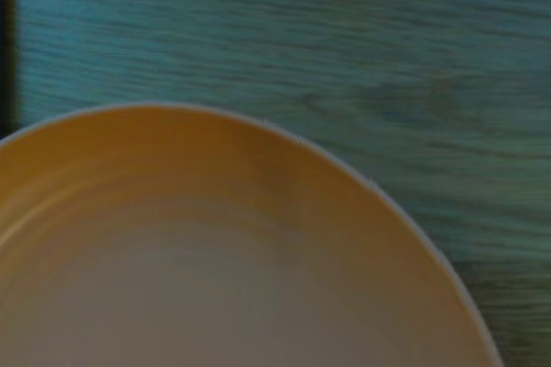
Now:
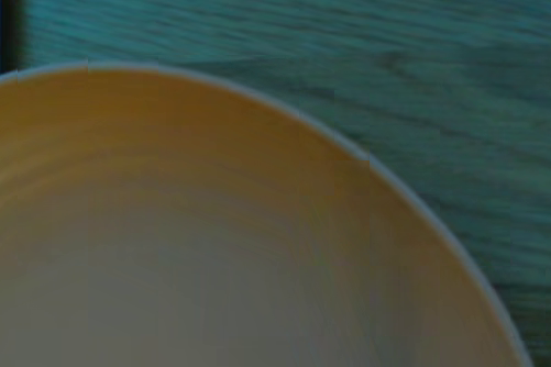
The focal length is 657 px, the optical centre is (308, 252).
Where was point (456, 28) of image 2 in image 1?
[353, 74]
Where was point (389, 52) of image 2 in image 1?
[305, 94]
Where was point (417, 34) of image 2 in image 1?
[324, 80]
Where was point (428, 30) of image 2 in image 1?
[332, 76]
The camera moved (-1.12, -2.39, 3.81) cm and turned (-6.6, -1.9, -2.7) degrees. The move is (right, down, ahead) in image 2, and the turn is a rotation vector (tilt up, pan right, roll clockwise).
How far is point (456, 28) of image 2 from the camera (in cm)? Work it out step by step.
In image 1: (353, 74)
Lens distortion: small
Corrected for the turn = (353, 74) rotated by (6.6, 1.9, 2.7) degrees = (388, -8)
Shift in x = 388 − 456 = -68 px
Pixels from centre = 388 − 308 = 80 px
Depth = (focal length × move right − pixels from centre × move ahead) ÷ shift = (657 × (-1.12) − 80 × 3.81) ÷ (-68) = (-735.84 − 304.8) ÷ (-68) = -1040.64 ÷ (-68) = 15.3 cm
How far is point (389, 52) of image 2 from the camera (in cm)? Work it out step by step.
In image 1: (305, 94)
Lens distortion: small
Corrected for the turn = (305, 94) rotated by (6.6, 1.9, 2.7) degrees = (337, 12)
Shift in x = 337 − 389 = -52 px
Pixels from centre = 337 − 308 = 29 px
Depth = (focal length × move right − pixels from centre × move ahead) ÷ shift = (657 × (-1.12) − 29 × 3.81) ÷ (-52) = (-735.84 − 110.49) ÷ (-52) = -846.33 ÷ (-52) = 16.3 cm
